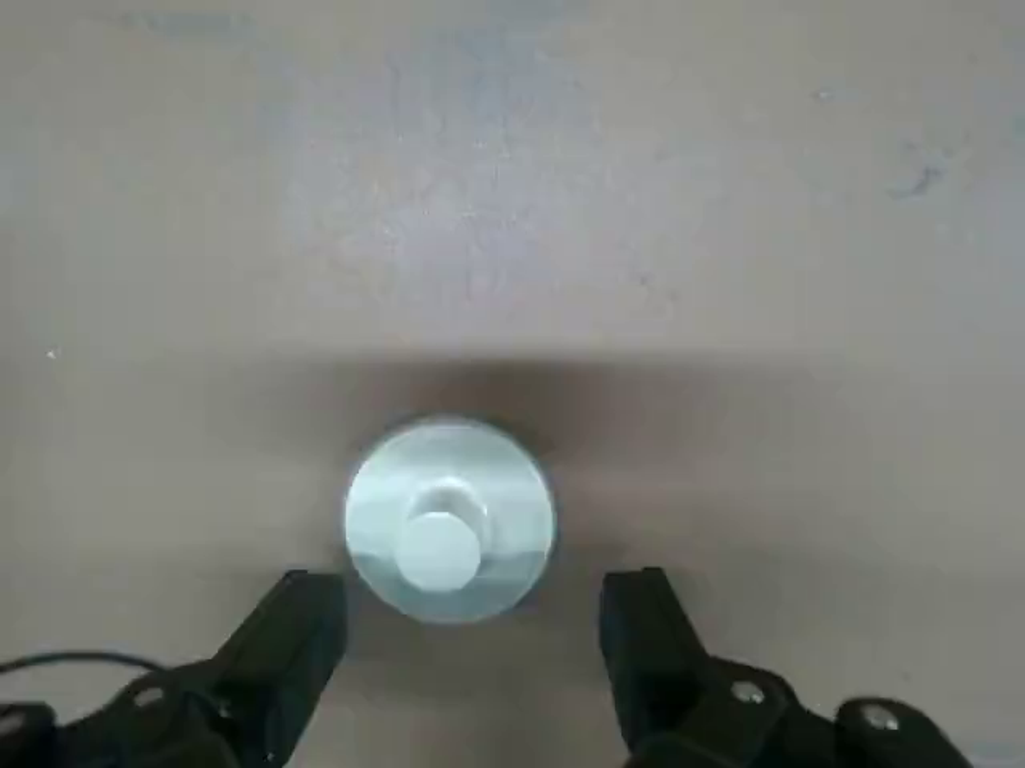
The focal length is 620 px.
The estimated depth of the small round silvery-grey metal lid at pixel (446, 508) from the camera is 17 cm.
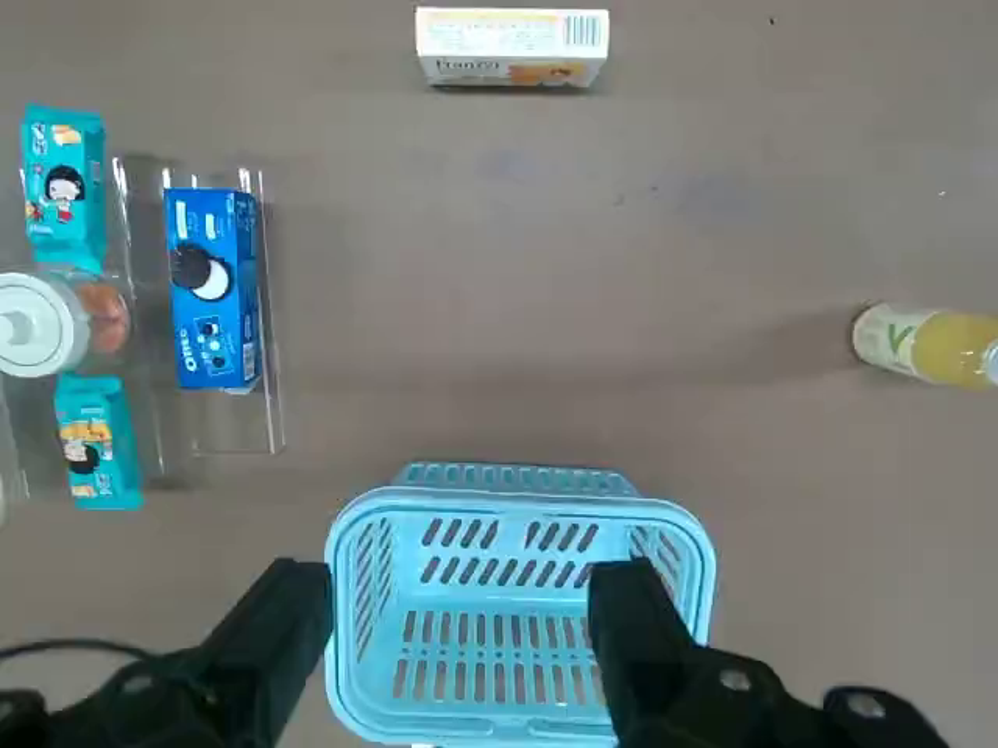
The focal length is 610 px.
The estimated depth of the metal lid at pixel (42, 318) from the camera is 44 cm.
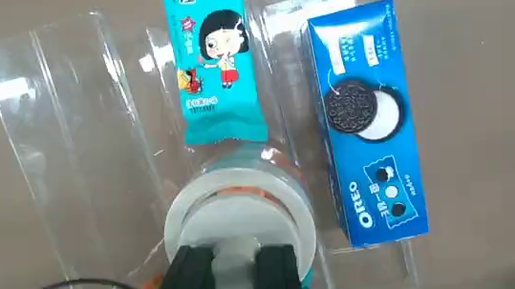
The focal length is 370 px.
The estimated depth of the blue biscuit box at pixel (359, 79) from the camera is 26 cm.
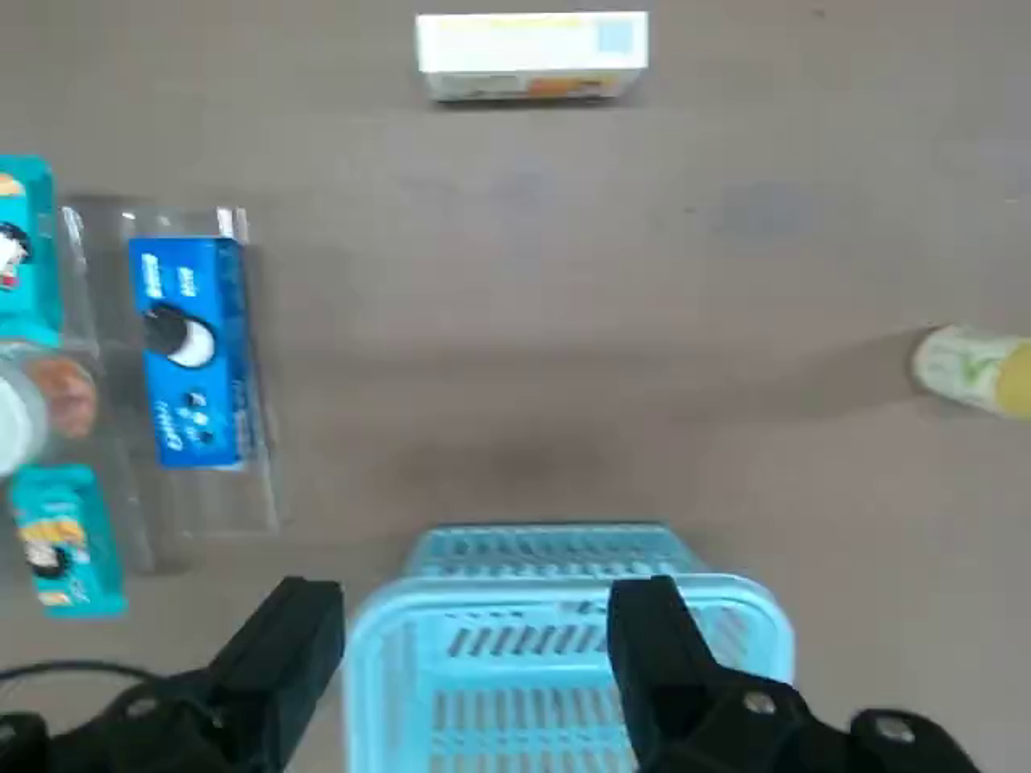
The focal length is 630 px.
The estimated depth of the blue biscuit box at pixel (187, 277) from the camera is 45 cm.
